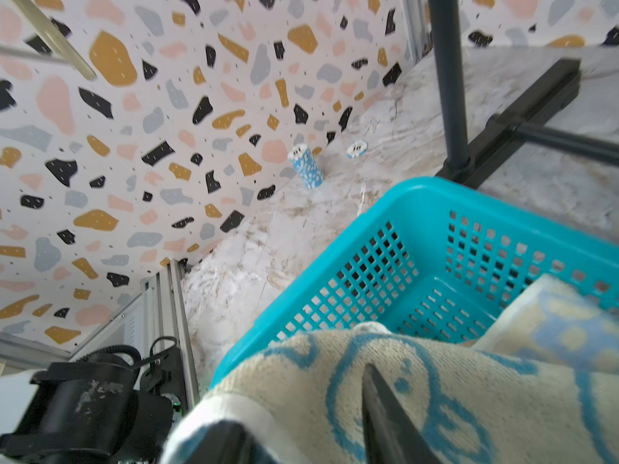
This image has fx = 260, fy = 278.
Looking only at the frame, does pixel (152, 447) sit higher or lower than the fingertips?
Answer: Lower
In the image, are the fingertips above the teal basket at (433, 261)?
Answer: No
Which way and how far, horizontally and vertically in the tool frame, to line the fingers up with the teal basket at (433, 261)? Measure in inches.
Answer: Right: 4.9in; down: 2.4in
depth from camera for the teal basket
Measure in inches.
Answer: 10.6in
